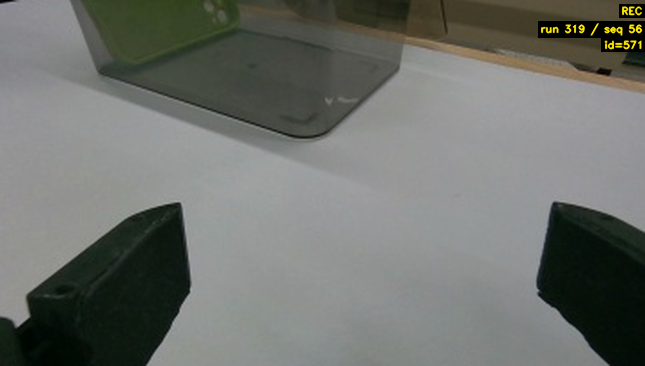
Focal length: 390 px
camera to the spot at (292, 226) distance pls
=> 19.2 cm.
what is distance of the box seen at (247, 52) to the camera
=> 23.5 cm.
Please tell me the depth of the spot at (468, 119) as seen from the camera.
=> 28.5 cm.
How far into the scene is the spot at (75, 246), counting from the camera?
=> 17.8 cm.
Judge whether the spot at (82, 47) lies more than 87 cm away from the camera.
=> No.
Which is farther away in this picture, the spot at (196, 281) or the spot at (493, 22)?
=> The spot at (493, 22).
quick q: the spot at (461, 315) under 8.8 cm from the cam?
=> No.
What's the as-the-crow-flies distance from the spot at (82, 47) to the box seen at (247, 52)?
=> 24.5 cm.
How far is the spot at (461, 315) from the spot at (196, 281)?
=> 11.1 cm.
